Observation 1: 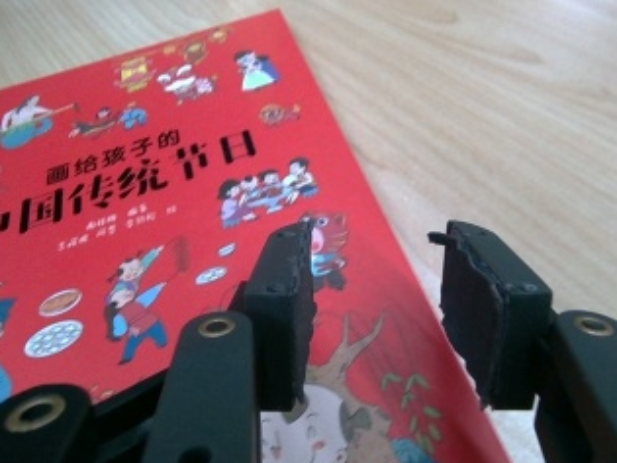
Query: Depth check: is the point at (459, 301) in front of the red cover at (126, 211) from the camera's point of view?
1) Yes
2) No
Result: 1)
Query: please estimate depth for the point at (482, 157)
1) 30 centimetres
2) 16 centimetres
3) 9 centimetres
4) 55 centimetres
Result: 2)
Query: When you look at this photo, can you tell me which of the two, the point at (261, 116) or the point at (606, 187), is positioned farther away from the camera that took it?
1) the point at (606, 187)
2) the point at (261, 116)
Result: 2)
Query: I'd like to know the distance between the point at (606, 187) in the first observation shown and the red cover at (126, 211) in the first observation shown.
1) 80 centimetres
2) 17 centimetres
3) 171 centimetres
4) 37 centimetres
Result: 2)
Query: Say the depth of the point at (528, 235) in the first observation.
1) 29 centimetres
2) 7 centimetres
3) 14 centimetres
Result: 3)
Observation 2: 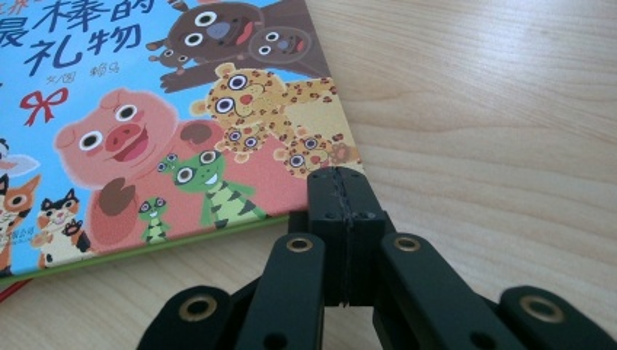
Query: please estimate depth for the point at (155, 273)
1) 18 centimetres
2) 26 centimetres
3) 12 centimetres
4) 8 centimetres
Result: 3)
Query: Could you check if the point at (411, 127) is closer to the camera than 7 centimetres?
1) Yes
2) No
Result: 2)
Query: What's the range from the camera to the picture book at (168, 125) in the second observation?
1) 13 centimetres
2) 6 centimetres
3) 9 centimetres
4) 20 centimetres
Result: 1)
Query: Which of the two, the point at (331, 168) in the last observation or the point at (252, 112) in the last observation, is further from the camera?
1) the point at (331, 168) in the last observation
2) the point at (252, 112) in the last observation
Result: 2)
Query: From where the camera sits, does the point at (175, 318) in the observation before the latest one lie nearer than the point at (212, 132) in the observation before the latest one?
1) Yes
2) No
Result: 1)
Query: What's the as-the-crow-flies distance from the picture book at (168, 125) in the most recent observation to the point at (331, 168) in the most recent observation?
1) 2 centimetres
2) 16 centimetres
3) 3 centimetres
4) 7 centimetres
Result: 4)
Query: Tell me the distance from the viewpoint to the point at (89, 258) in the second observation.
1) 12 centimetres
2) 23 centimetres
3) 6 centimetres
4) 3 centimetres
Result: 1)
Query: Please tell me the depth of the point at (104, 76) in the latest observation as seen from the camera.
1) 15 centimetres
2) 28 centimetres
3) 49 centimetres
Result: 1)
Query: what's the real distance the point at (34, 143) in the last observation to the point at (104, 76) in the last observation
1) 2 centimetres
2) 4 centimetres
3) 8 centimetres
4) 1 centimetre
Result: 2)
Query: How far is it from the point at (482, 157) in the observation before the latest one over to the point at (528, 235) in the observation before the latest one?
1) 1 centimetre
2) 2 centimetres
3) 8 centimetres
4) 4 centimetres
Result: 4)
